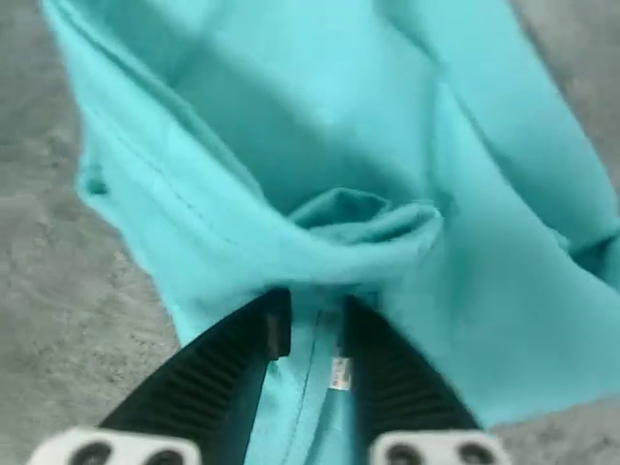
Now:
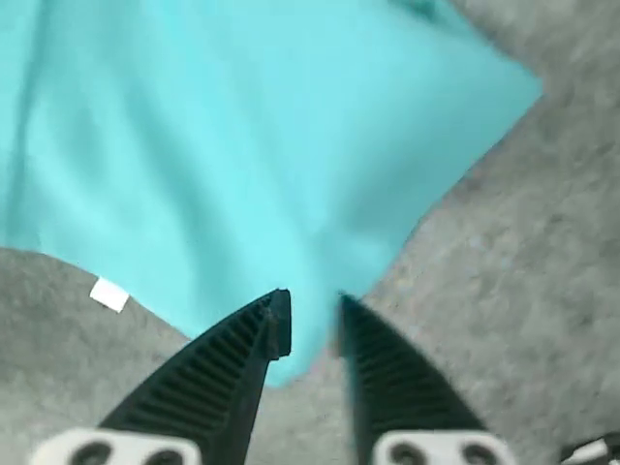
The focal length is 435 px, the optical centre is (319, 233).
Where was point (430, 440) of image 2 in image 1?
on the gripper
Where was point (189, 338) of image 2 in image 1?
hidden
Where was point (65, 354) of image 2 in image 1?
[35, 413]
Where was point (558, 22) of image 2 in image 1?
out of view
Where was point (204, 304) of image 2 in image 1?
hidden
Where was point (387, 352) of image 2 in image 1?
on the gripper
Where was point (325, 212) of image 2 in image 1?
hidden
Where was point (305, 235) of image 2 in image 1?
hidden
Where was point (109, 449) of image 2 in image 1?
on the gripper
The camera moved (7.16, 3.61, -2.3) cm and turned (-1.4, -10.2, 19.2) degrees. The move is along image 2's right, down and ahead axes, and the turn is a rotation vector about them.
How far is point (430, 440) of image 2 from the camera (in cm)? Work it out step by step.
Same point in image 1: it moves with the camera, so can't triangulate
Depth ~ 7.6 cm
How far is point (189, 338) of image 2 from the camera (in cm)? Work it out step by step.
Same point in image 1: hidden, so can't triangulate
Depth ~ 20.7 cm
